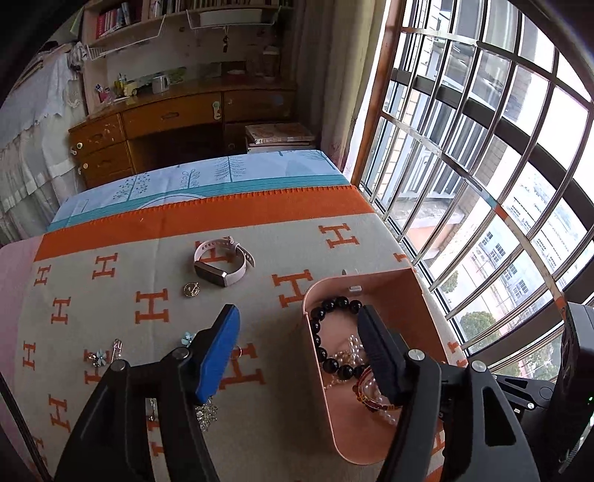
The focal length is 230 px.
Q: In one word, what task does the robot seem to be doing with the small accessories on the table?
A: Tidying
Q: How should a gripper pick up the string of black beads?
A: Grip it gently and lift it slowly so that the string doesn't snap or snag.
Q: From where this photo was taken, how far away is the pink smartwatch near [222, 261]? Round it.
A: 11 inches
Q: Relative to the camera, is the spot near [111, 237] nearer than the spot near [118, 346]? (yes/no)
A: no
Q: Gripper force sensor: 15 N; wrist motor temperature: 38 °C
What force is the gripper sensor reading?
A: 15 N
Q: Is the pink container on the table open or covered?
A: The pink container is open at the top.
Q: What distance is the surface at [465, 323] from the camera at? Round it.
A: 21 inches
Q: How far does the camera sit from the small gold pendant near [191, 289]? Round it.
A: 9 inches
